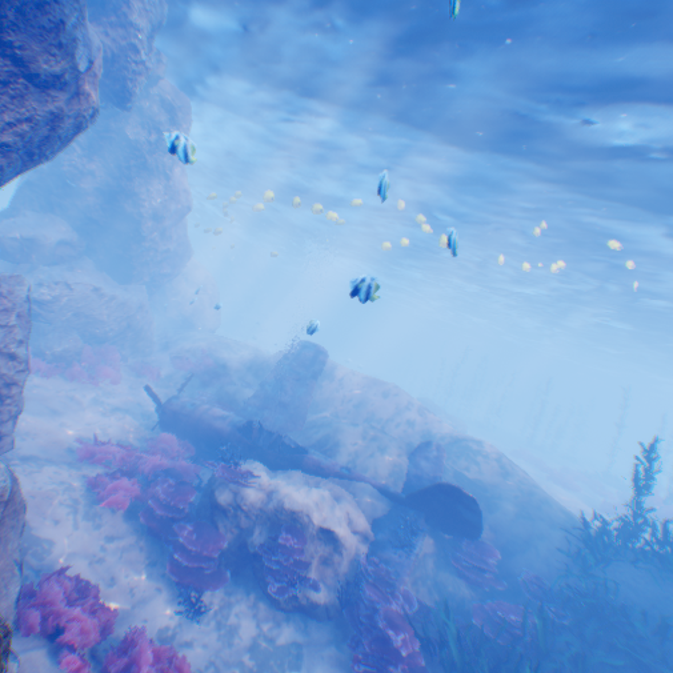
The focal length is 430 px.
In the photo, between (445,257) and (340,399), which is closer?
(340,399)

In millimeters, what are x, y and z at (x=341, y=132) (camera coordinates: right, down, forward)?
(172, -8610, 17484)

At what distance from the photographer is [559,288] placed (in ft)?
102

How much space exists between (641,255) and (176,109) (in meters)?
22.2

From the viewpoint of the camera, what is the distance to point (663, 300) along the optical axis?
87.1 feet

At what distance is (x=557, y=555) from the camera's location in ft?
40.5

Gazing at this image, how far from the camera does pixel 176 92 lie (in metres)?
17.8

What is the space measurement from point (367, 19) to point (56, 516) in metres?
14.0

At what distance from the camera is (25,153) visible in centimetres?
718

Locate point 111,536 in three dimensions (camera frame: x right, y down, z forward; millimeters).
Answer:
(-5043, 4423, 9399)

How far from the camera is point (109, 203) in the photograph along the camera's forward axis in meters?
18.6

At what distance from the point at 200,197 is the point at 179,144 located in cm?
3666

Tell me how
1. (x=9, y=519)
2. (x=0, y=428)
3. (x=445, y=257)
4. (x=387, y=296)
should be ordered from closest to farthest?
(x=9, y=519), (x=0, y=428), (x=445, y=257), (x=387, y=296)

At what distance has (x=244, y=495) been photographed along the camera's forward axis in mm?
10337

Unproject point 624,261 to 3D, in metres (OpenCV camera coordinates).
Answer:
(14.19, -3.81, 22.33)

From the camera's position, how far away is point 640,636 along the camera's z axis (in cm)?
990

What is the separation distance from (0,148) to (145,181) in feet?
42.5

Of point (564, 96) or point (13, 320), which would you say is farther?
point (564, 96)

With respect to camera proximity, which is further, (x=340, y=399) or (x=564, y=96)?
(x=340, y=399)

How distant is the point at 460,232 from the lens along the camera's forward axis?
84.3ft

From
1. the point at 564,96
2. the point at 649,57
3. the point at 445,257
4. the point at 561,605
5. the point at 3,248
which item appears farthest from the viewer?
the point at 445,257

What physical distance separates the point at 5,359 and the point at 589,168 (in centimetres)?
1782

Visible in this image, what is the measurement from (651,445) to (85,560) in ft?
46.4
